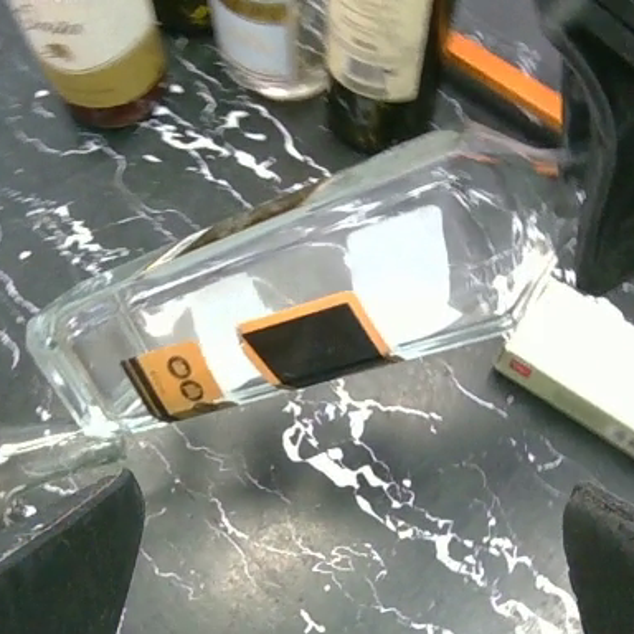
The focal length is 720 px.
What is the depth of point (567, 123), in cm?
23.7
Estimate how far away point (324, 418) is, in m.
0.412
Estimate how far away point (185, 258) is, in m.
0.264
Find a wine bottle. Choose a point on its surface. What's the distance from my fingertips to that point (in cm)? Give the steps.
Where the fingertips would meet: at (346, 488), depth ≈ 14.9 cm
Wine bottle: at (388, 33), depth ≈ 37.9 cm
Ahead = object depth - fingertip depth = 37.9 - 14.9 = 23.0 cm
Right of the fingertips ≈ 1.9 cm
Down from the fingertips ≈ -21.5 cm
Straight-line distance = sqrt(ahead^2 + right^2 + down^2) = sqrt(23.0^2 + 1.9^2 + (-21.5)^2) = 31.5 cm
